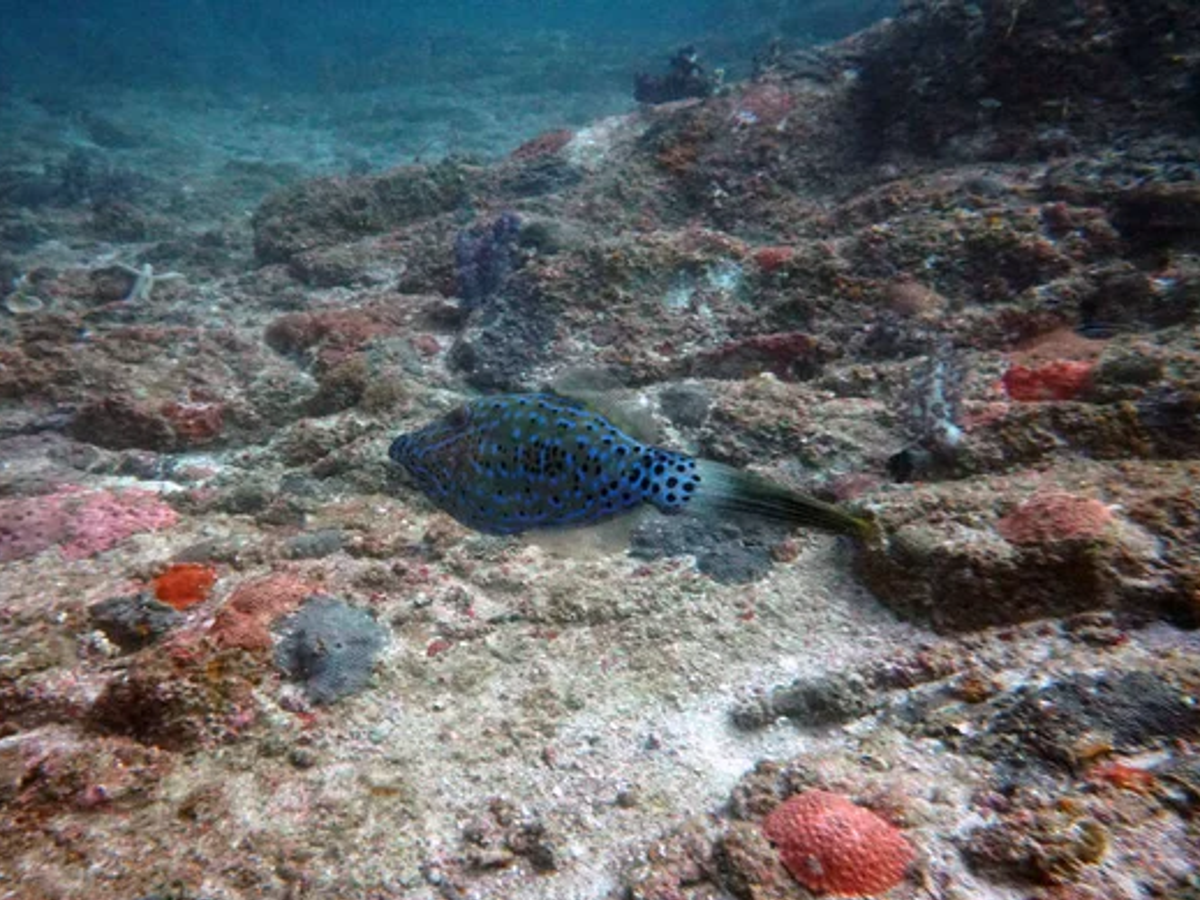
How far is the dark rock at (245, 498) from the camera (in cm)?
471.5
